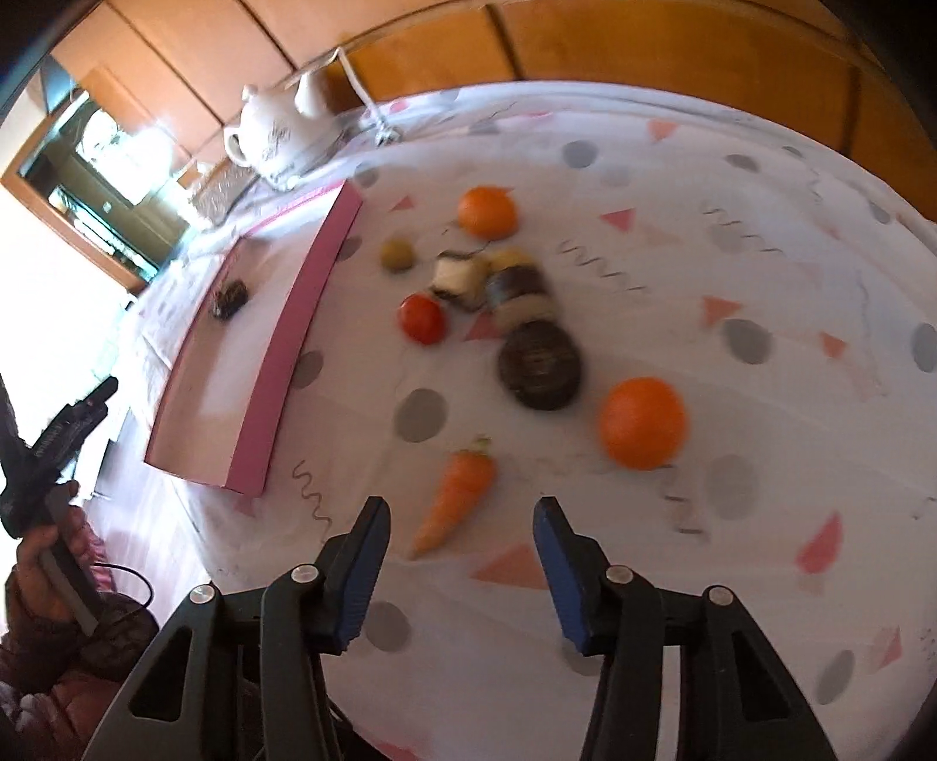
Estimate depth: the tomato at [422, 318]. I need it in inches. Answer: Looks like 7.7 in.
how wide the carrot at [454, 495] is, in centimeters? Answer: Best guess: 1.9 cm.
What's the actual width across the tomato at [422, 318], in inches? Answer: Maybe 1.3 in.
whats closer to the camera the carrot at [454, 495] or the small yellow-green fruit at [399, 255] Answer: The carrot is nearer.
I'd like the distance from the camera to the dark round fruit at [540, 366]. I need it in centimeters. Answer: That's 16.1 cm.
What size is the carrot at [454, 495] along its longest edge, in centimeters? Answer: Maybe 6.2 cm.
